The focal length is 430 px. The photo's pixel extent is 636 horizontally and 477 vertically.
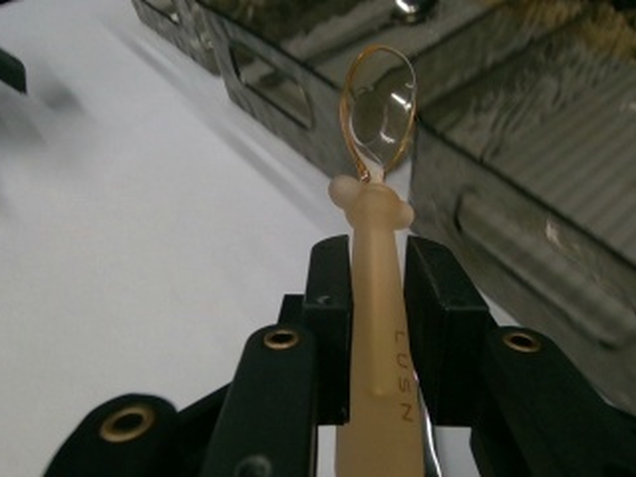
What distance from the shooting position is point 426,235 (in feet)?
0.76

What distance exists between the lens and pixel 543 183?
252 millimetres

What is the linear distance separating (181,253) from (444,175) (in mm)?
155

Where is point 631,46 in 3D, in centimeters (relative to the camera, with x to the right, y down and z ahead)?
(23.1, -14.2, 30.8)

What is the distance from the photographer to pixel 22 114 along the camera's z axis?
0.36 meters

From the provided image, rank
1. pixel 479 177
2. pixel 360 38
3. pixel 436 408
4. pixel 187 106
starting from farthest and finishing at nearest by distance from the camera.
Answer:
1. pixel 360 38
2. pixel 187 106
3. pixel 479 177
4. pixel 436 408

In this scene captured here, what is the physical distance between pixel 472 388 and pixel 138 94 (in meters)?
0.36

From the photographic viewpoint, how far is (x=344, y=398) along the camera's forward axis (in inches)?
2.95

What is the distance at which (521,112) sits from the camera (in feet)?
0.87

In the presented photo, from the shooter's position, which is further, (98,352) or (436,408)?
(98,352)

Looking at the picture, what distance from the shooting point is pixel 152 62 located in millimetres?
385

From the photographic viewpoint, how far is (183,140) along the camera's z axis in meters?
0.32

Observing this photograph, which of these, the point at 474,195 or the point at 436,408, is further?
the point at 474,195

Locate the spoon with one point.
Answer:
(376, 128)

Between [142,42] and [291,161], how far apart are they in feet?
0.76

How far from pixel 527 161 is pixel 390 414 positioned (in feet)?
0.78

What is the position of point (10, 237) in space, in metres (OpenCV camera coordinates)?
(-0.195, -0.001, 0.280)

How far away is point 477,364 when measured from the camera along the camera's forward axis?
0.07 meters
